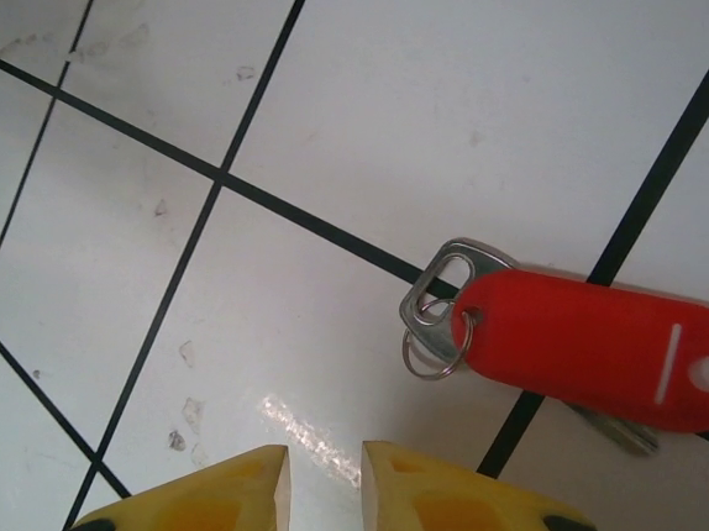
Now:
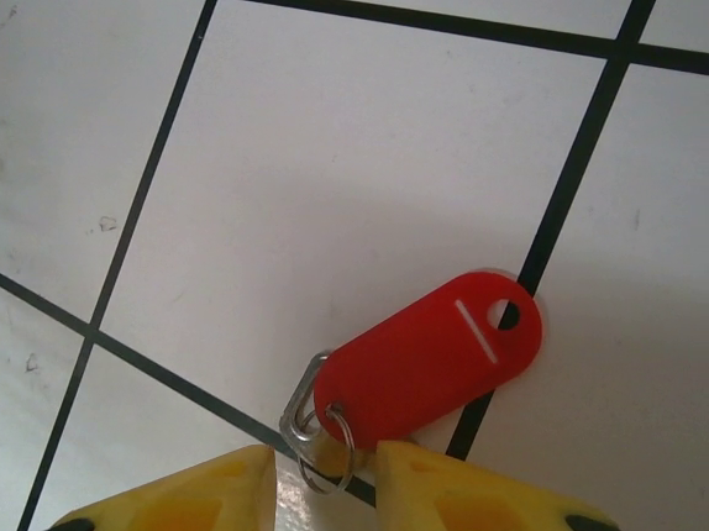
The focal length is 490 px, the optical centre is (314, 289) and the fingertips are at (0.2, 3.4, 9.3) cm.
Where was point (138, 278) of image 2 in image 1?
[271, 122]
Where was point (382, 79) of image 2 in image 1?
out of view
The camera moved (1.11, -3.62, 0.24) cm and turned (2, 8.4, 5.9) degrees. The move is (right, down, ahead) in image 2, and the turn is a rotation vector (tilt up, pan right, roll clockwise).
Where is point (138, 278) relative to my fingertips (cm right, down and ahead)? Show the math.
Match in image 1: (271, 122)
Lens distortion: small
With the camera's turn undone = (271, 122) rotated by (-2, -8.4, -5.9) degrees = (182, 146)
Parallax in y = 146 − 278 = -132 px
Pixels from centre = 146 − 289 = -143 px
Depth = (focal length × move down − pixels from centre × move ahead) ÷ parallax = (490 × (-3.62) − (-143) × 0.24) ÷ (-132) = (-1773.8 − (-34.32)) ÷ (-132) = -1739.48 ÷ (-132) = 13.2 cm
Right of the camera = (x − centre x) × depth ÷ focal length = (138 − 314) × 13.2 ÷ 490 = -4.7 cm
Down from the camera = (y − centre y) × depth ÷ focal length = (278 − 289) × 13.2 ÷ 490 = -0.3 cm
From the fingertips = (right, down, depth) − fingertips = (-4.7, -0.3, 13.2) − (0.2, 3.4, 9.3) = (-4.9, -3.7, 3.9) cm
Between the fingers? no
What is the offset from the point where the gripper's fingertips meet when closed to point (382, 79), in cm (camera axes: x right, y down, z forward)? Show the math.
Match in image 1: out of view, so can't triangulate
Depth by eye ≈ 10.9 cm
Right of the camera = (x − centre x) × depth ÷ focal length = (382 − 314) × 10.9 ÷ 490 = 1.5 cm
Down from the camera = (y − centre y) × depth ÷ focal length = (79 − 289) × 10.9 ÷ 490 = -4.7 cm
From the fingertips = (right, down, depth) − fingertips = (1.5, -4.7, 10.9) − (0.2, 3.4, 9.3) = (1.3, -8.1, 1.6) cm
Between the fingers? no
